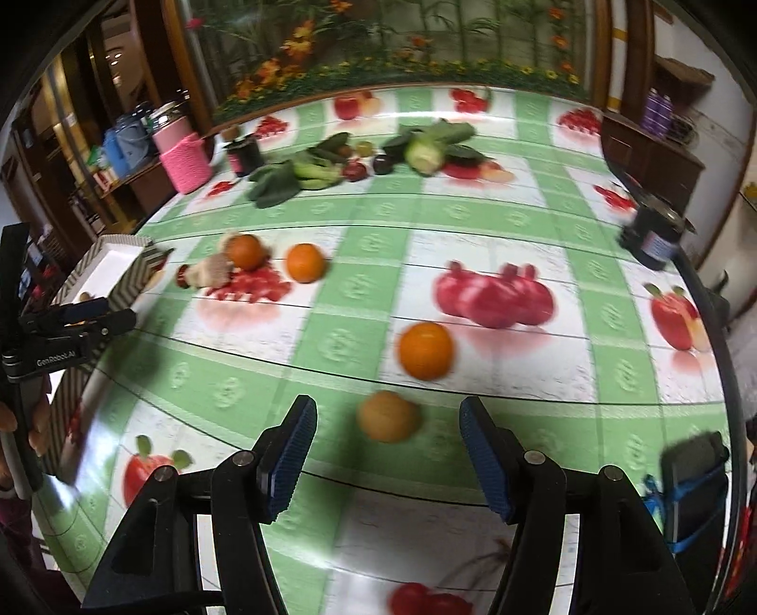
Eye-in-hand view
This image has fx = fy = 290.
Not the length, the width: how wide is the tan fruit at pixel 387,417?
29 mm
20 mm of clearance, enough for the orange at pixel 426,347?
No
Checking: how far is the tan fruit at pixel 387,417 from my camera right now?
133 mm
